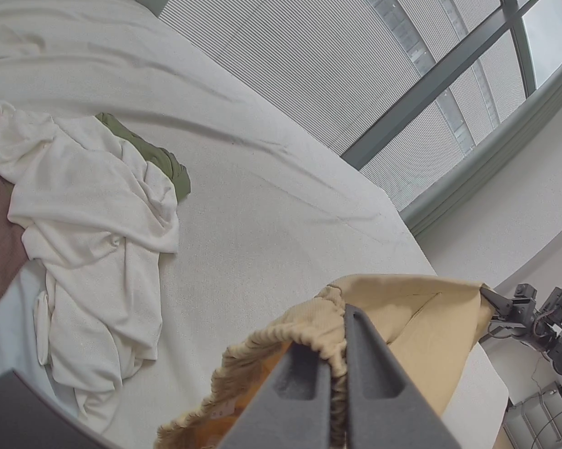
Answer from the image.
depth of the spot at (x=440, y=120): 1.25 metres.
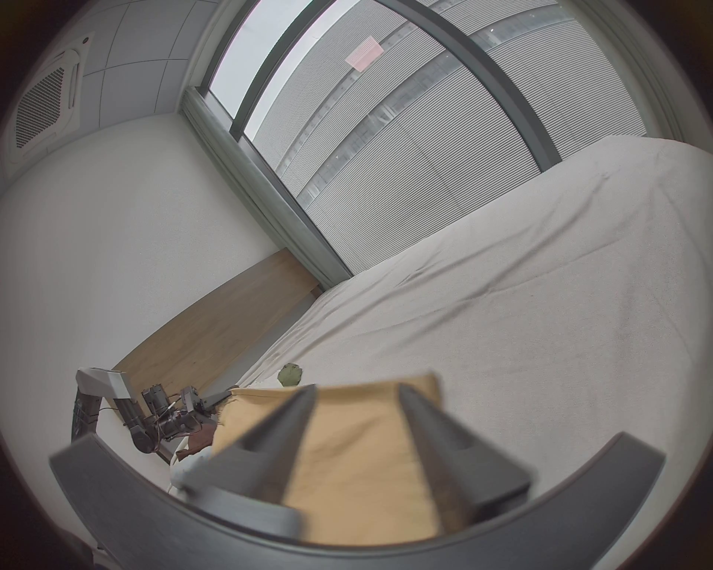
depth of the spot at (x=420, y=261): 0.65 metres.
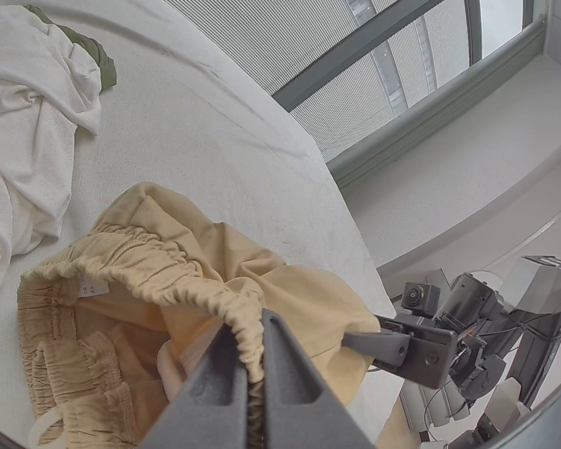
depth of the spot at (x=274, y=56): 1.15 metres.
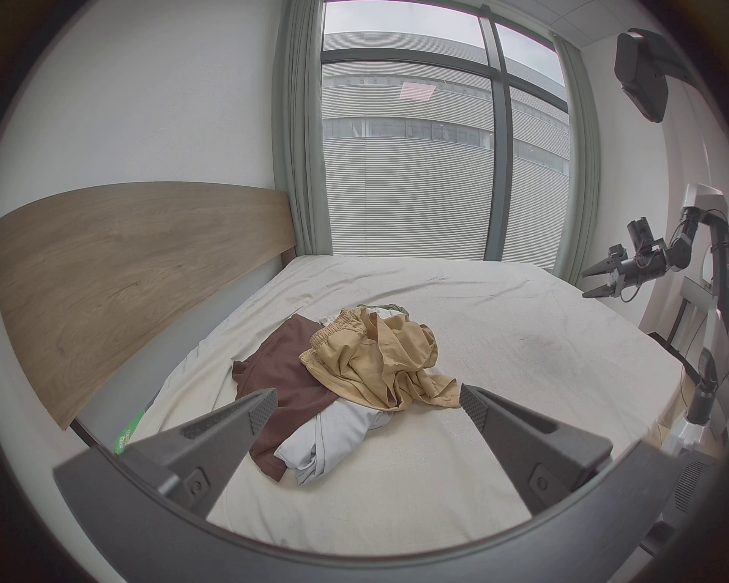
depth of the spot at (x=425, y=121): 1.16 metres.
